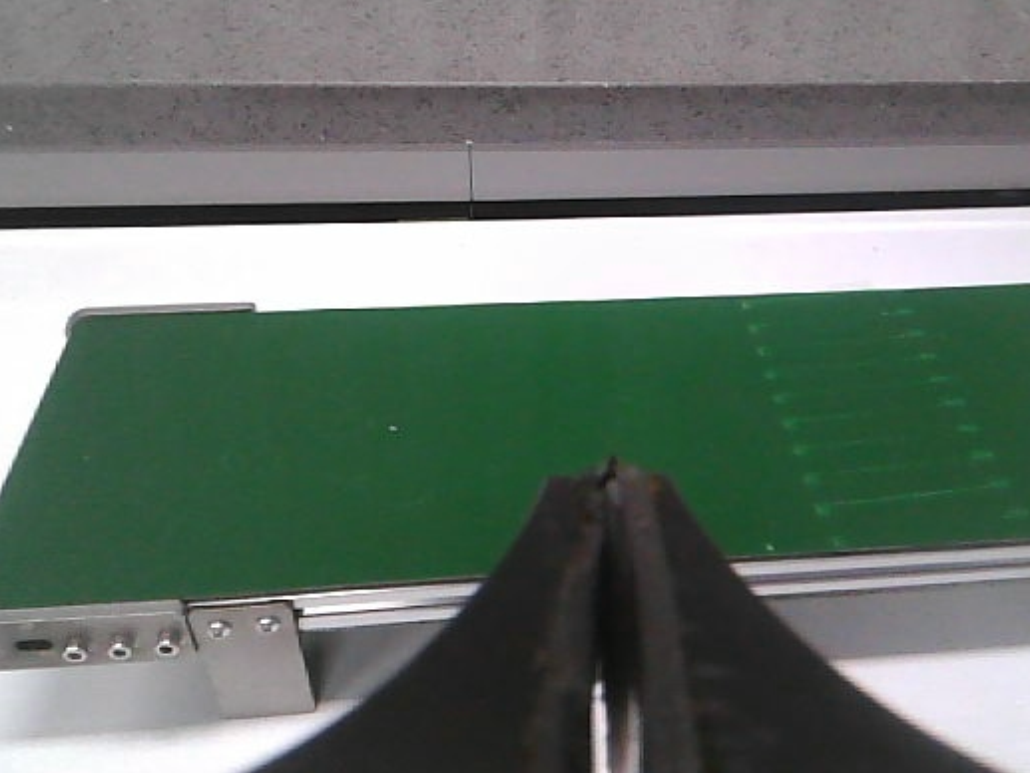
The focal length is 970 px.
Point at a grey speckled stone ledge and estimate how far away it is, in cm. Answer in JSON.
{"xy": [6, 116], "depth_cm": 53.9}
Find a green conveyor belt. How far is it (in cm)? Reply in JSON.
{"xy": [210, 455], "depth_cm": 37.5}
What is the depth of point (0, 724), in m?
0.359
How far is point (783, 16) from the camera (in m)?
0.644
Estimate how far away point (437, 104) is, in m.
0.561
